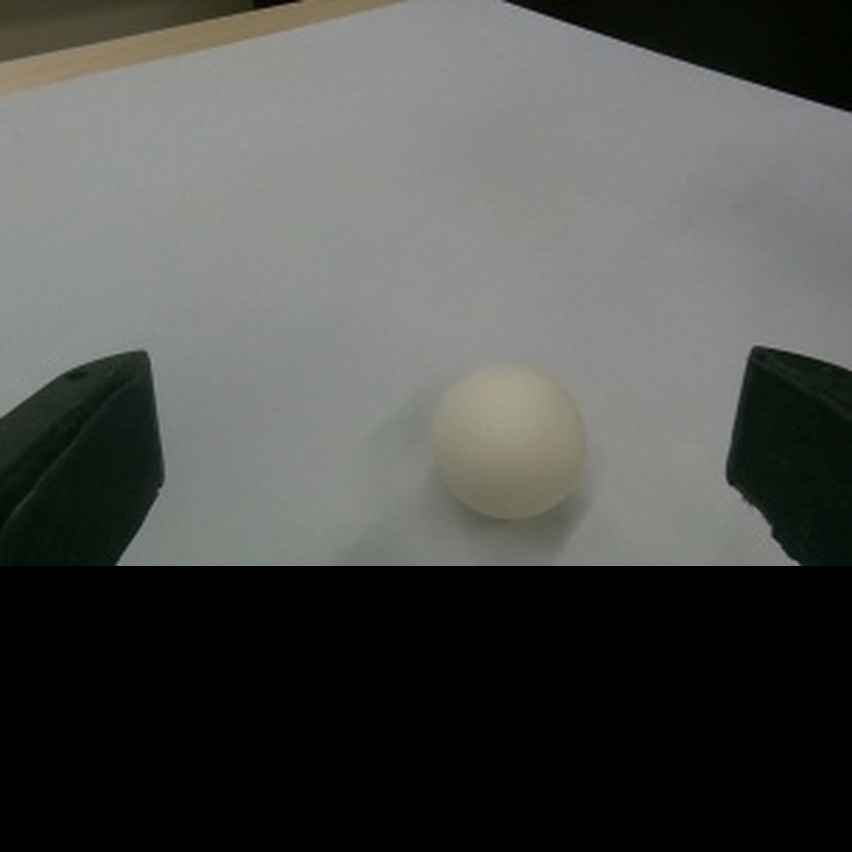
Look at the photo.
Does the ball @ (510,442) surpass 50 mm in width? no
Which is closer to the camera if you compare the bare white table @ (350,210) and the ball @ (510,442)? the ball
